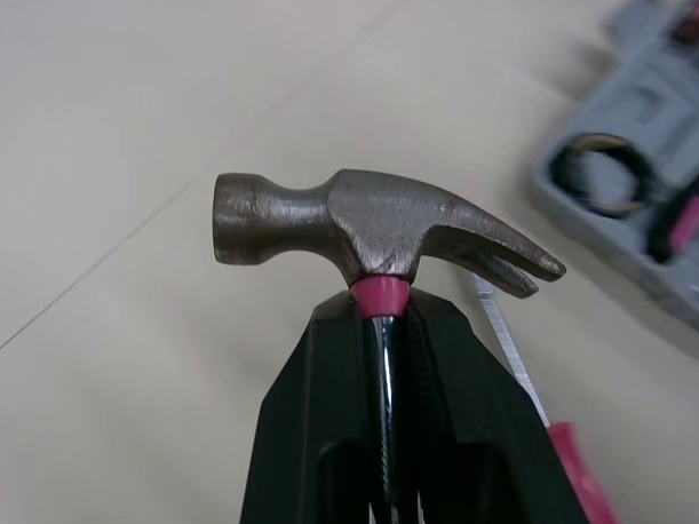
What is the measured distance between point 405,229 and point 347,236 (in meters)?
0.012

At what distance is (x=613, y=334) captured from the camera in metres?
0.188

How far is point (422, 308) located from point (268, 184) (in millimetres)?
41

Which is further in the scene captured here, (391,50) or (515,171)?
(391,50)

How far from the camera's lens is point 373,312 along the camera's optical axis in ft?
0.287

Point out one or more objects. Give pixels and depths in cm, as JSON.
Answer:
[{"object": "hammer", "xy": [375, 223], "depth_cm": 9.2}]

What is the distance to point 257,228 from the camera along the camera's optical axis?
0.091 m

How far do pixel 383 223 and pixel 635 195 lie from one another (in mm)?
161

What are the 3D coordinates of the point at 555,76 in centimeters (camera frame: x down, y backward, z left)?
(-9.8, -23.6, -10.8)

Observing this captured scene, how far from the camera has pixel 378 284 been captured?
3.54 inches

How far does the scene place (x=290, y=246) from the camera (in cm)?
9.5

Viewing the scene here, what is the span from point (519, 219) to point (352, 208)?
0.141 metres

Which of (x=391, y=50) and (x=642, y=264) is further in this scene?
(x=391, y=50)

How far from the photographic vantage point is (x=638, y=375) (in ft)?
0.597

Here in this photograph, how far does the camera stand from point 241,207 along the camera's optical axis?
0.090 meters

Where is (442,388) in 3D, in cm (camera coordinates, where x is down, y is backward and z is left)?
(1.8, -6.4, -1.3)

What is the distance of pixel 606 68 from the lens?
0.235m
